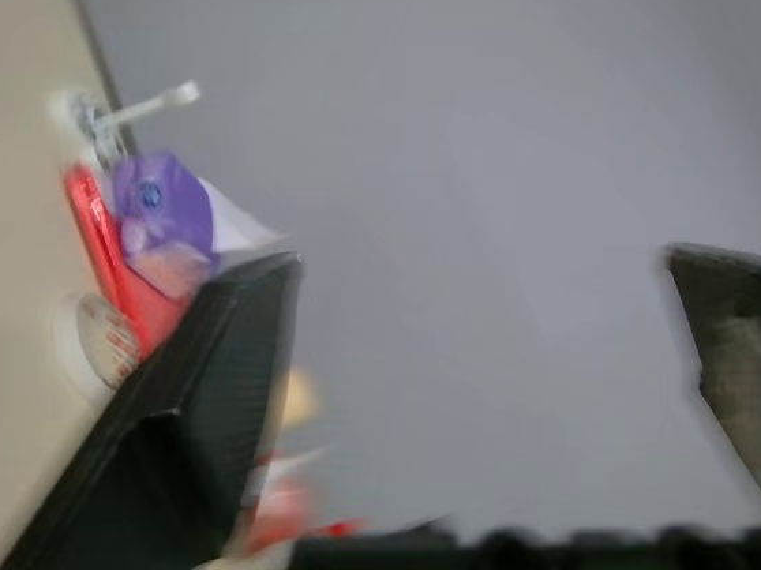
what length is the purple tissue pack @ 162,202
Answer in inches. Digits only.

5.5

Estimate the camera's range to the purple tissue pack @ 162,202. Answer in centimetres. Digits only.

45.7

